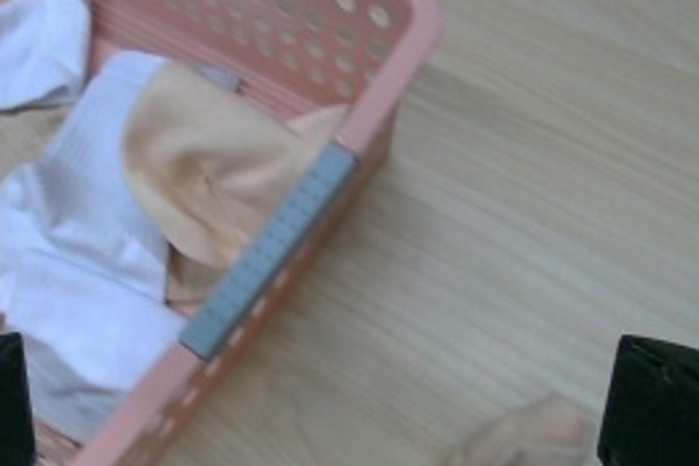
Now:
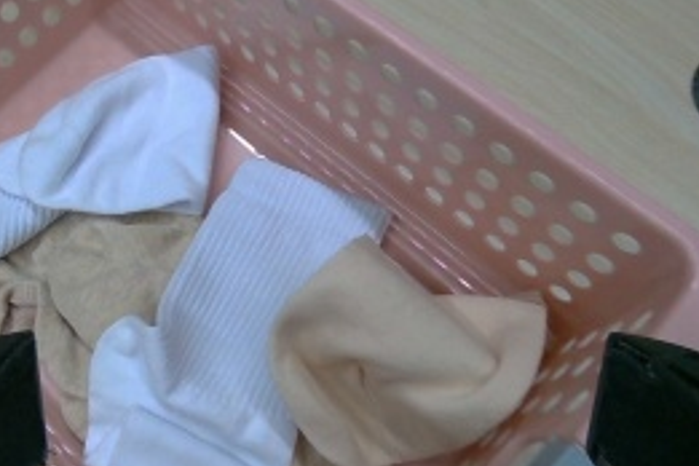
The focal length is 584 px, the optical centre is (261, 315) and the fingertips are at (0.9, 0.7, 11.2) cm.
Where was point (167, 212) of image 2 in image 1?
[52, 104]
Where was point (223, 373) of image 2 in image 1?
[101, 211]
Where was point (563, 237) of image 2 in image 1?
[346, 36]
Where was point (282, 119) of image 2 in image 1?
[147, 23]
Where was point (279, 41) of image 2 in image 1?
out of view
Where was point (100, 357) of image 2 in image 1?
out of view
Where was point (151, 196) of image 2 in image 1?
[35, 88]
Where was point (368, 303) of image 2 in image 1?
[191, 102]
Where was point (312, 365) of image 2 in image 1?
[165, 181]
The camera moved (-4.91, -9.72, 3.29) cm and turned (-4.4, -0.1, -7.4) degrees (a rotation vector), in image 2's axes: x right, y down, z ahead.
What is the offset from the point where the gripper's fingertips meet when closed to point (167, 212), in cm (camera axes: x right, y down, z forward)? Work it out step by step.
Match in image 1: (52, 104)
Lens distortion: small
With the camera's turn undone = (52, 104) rotated by (4.4, 0.1, 7.4) degrees = (79, 26)
Disparity in y = 26 - 212 = -186 px
Pixels from centre = 26 - 315 = -289 px
Depth = (focal length · move down - pixels from centre · move ahead) / disparity = (584 · (-9.72) - (-289) · 3.29) / (-186) = (-5676.48 - (-950.81)) / (-186) = -4725.67 / (-186) = 25.4 cm
Right of the camera = (x - centre x) · depth / focal length = (167 - 261) · 25.4 / 584 = -4.1 cm
Down from the camera = (y - centre y) · depth / focal length = (212 - 315) · 25.4 / 584 = -4.5 cm
From the fingertips = (right, down, depth) - fingertips = (-4.1, -4.5, 25.4) - (0.9, 0.7, 11.2) = (-5.0, -5.2, 14.2) cm
Between the fingers? no
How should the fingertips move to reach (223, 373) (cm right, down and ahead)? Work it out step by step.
Match in image 1: (101, 211)
Lens distortion: small
With the camera's turn undone = (101, 211) rotated by (4.4, 0.1, 7.4) degrees = (117, 144)
Disparity in y = 144 - 373 = -229 px
Pixels from centre = 144 - 315 = -171 px
Depth = (focal length · move down - pixels from centre · move ahead) / disparity = (584 · (-9.72) - (-171) · 3.29) / (-229) = (-5676.48 - (-562.59)) / (-229) = -5113.89 / (-229) = 22.3 cm
Right of the camera = (x - centre x) · depth / focal length = (223 - 261) · 22.3 / 584 = -1.5 cm
Down from the camera = (y - centre y) · depth / focal length = (373 - 315) · 22.3 / 584 = 2.2 cm
From the fingertips = (right, down, depth) - fingertips = (-1.5, 2.2, 22.3) - (0.9, 0.7, 11.2) = (-2.4, 1.5, 11.1) cm
Between the fingers? no
